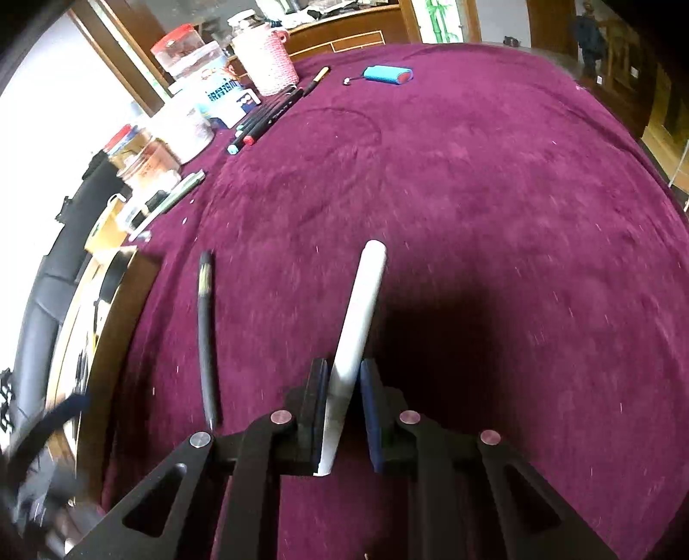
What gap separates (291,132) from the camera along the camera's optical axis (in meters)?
0.27

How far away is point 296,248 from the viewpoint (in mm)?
179

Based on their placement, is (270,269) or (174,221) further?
(174,221)

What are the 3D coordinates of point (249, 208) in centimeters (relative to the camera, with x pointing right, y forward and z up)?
(-8.1, 21.9, 8.0)

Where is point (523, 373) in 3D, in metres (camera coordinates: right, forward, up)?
(0.090, 0.103, -0.038)

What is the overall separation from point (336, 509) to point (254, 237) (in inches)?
7.65

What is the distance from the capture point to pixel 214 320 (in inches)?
6.95

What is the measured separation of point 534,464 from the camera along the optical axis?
0.08 m

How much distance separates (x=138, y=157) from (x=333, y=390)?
40.6 centimetres

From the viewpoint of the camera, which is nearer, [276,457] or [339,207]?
[276,457]

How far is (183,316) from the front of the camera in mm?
190

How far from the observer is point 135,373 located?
0.18 meters

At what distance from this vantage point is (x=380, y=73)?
0.26 metres

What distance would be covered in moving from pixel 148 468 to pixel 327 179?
287 mm

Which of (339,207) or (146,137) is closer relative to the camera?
(339,207)

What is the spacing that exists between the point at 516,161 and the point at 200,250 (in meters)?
0.28

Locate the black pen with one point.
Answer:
[207, 336]

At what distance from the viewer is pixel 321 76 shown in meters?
0.34
